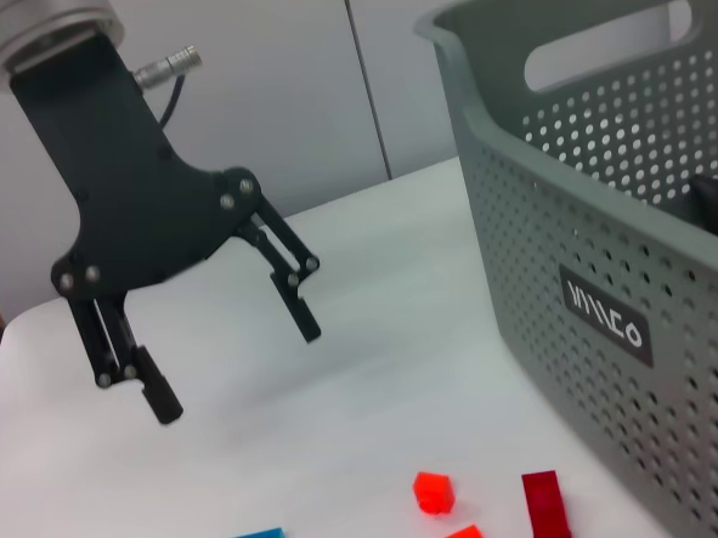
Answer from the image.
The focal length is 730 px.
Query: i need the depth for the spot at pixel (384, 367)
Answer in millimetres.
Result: Approximately 452 mm.
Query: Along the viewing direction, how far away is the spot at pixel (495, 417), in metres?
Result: Approximately 0.390 m.
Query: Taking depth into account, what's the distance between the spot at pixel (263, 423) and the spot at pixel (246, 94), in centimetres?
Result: Approximately 33.4 cm.
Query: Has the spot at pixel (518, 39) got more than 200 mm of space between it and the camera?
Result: Yes.
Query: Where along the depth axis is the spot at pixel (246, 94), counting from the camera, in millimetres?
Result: Approximately 657 mm.
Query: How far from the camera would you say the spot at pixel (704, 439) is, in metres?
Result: Approximately 0.243 m.
